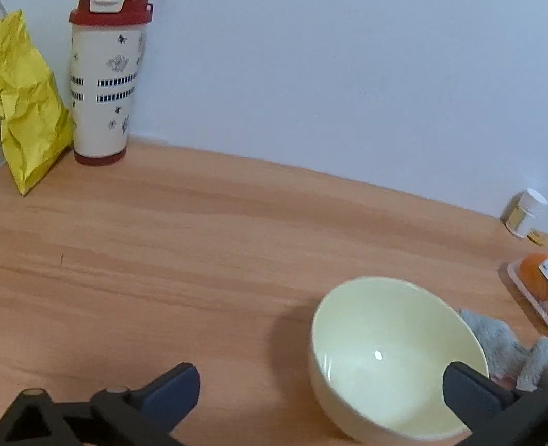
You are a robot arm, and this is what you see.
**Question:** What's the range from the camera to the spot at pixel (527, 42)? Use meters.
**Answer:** 0.371

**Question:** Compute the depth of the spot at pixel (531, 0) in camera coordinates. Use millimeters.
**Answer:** 338

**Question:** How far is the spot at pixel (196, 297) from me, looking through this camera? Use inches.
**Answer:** 11.6

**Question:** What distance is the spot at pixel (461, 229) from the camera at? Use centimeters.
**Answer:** 47.2

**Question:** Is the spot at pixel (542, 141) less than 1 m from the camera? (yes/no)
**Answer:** Yes.

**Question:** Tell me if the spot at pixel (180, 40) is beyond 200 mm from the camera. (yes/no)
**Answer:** Yes.

